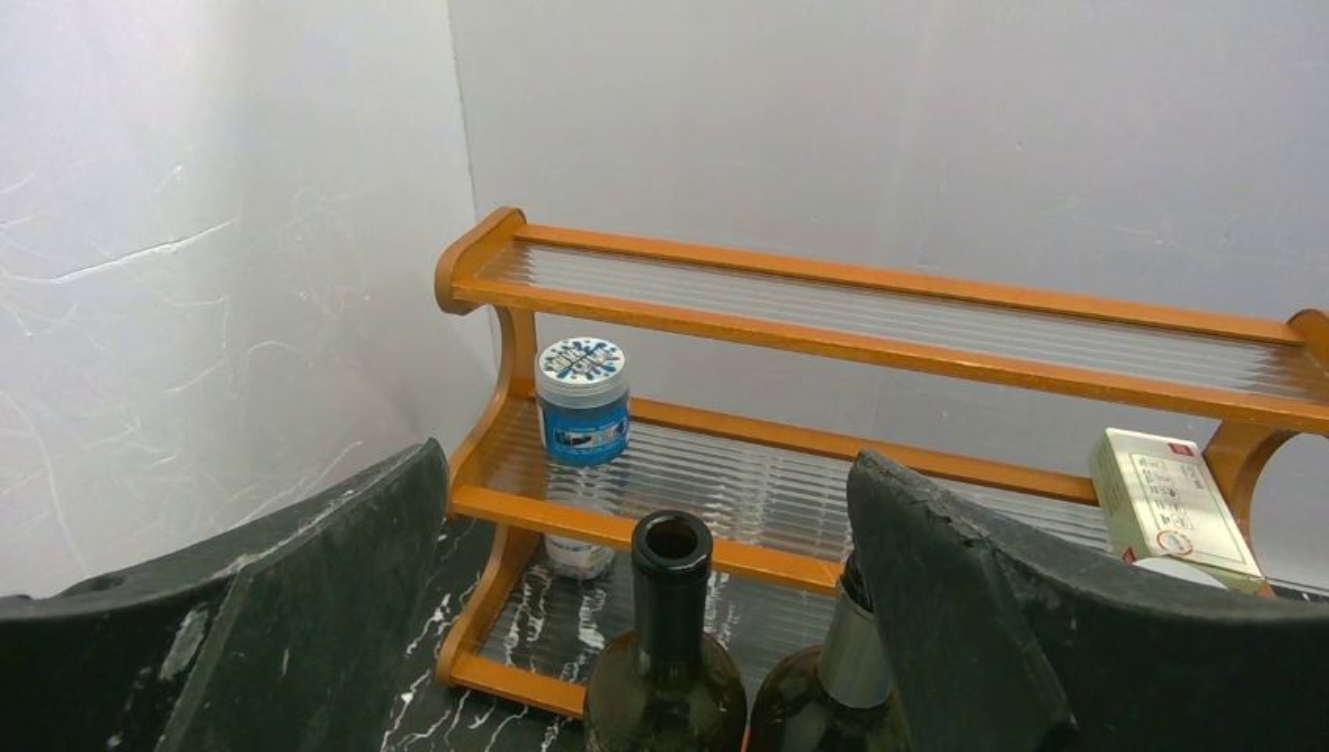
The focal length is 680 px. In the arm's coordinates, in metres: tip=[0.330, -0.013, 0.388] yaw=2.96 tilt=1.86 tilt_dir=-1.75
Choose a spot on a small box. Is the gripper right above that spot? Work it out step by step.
Small box: pixel (1160, 500)
Spot straight below the gripper: (636, 621)
Offset right in the picture ≈ 0.314 m
Offset up in the picture ≈ 0.180 m
Picture right, in the arm's axes = (cos(yaw), sin(yaw)) = (cos(2.96), sin(2.96)) = (-0.984, 0.181)
Picture up, in the arm's axes = (-sin(yaw), cos(yaw)) = (-0.181, -0.984)
Move = offset right × picture right + offset up × picture up = 0.314 × (-0.984, 0.181) + 0.180 × (-0.181, -0.984) = (-0.342, -0.120) m
Target = tip + move = (0.330, -0.013) + (-0.342, -0.120) = (-0.012, -0.133) m
Length of the move = √((-0.342)² + (-0.120)²) = 0.362 m
Lined up (within 0.02 m)? 0.362 ≥ 0.02, so no
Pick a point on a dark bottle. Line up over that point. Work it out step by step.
Dark bottle: pixel (666, 697)
Spot straight below the gripper: (636, 621)
Offset right in the picture ≈ 0.014 m
Offset up in the picture ≈ 0.042 m (measured parallel to the ground, though from here the point appears below the landing spot)
Picture right, in the arm's axes = (cos(yaw), sin(yaw)) = (cos(2.96), sin(2.96)) = (-0.984, 0.181)
Picture up, in the arm's axes = (-sin(yaw), cos(yaw)) = (-0.181, -0.984)
Move = offset right × picture right + offset up × picture up = 0.014 × (-0.984, 0.181) + 0.042 × (-0.181, -0.984) = (-0.021, -0.039) m
Target = tip + move = (0.330, -0.013) + (-0.021, -0.039) = (0.309, -0.052) m
Length of the move = √((-0.021)² + (-0.039)²) = 0.044 m
Lined up already (within 0.02 m)? 0.044 ≥ 0.02, so no
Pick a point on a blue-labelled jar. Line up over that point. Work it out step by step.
Blue-labelled jar: pixel (583, 361)
Spot straight below the gripper: (636, 621)
Offset right in the picture ≈ -0.038 m
Offset up in the picture ≈ 0.274 m
Picture right, in the arm's axes = (cos(yaw), sin(yaw)) = (cos(2.96), sin(2.96)) = (-0.984, 0.181)
Picture up, in the arm's axes = (-sin(yaw), cos(yaw)) = (-0.181, -0.984)
Move = offset right × picture right + offset up × picture up = -0.038 × (-0.984, 0.181) + 0.274 × (-0.181, -0.984) = (-0.012, -0.276) m
Target = tip + move = (0.330, -0.013) + (-0.012, -0.276) = (0.318, -0.289) m
Length of the move = √((-0.012)² + (-0.276)²) = 0.276 m
Lined up already (within 0.02 m)? 0.276 ≥ 0.02, so no
